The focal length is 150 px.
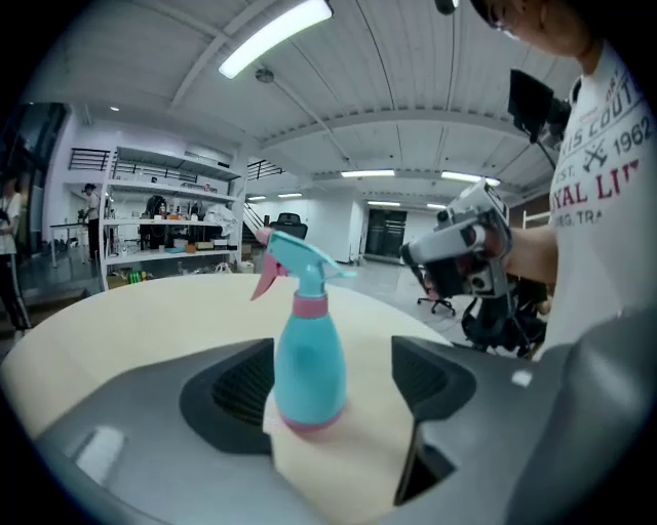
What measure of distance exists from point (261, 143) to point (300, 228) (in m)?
2.32

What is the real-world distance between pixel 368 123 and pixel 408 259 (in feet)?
8.41

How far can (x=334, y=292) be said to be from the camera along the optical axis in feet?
1.86

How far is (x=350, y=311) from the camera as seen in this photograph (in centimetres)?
43.8

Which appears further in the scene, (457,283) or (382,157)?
(382,157)

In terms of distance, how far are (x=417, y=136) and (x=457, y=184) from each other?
7.174 ft

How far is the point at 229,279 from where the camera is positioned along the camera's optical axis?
56.8 centimetres

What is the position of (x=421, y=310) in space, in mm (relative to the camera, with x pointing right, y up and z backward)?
(1423, -754, -2214)

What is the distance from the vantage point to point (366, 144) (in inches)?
98.20

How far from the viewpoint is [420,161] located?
271.7cm

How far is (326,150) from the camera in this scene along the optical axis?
2867 millimetres

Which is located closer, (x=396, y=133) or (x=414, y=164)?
(x=396, y=133)

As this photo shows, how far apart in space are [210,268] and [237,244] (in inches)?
22.59

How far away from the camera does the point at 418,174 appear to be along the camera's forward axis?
10.344ft

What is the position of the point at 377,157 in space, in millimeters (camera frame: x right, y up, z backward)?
(987, 2315, -2927)

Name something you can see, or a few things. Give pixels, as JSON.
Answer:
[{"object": "pink collar", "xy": [309, 305]}]

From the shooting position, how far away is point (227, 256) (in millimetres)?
2501

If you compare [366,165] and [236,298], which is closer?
[236,298]
